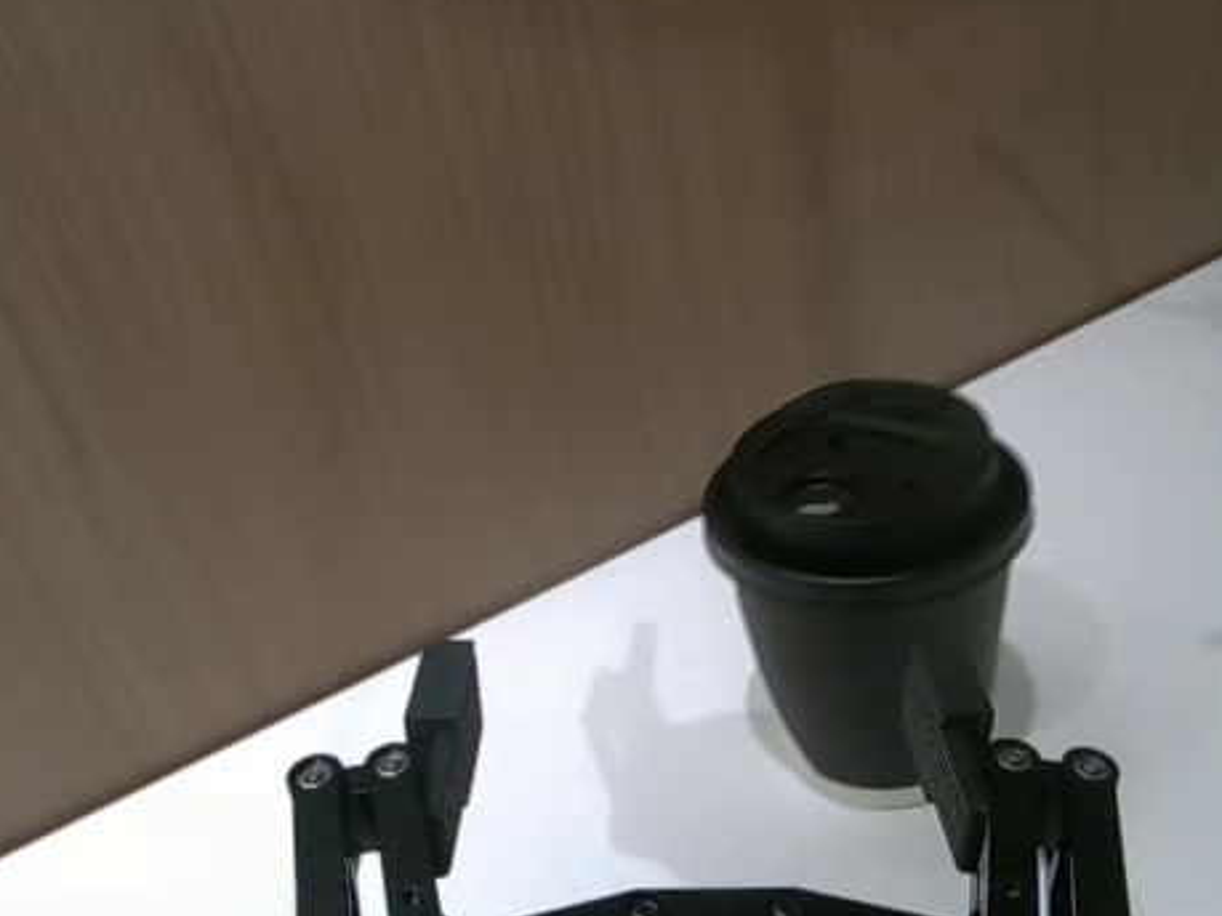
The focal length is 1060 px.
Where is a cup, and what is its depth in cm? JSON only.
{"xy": [866, 512], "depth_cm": 26.7}
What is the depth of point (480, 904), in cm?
32.2
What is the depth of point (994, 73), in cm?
48.9
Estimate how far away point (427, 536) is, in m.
0.41
